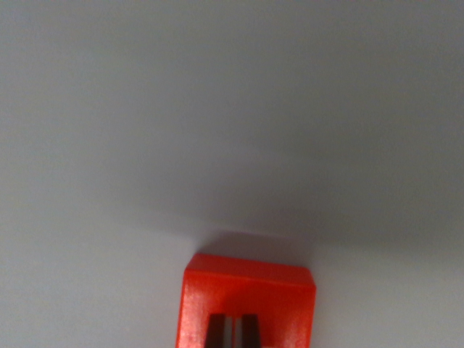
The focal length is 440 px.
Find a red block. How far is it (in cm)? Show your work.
Location: (246, 290)
Edges: (181, 300), (312, 314)
Apparent size = sqrt((312 - 181)**2 + (314 - 300)**2) = 132 px
Real size ~ 4.3 cm
Distance = focal length * real size / apparent size = 440 * 4.3 / 132 = 14.3 cm
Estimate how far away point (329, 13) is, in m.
0.156
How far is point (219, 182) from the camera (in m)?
0.164
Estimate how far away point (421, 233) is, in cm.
16.1
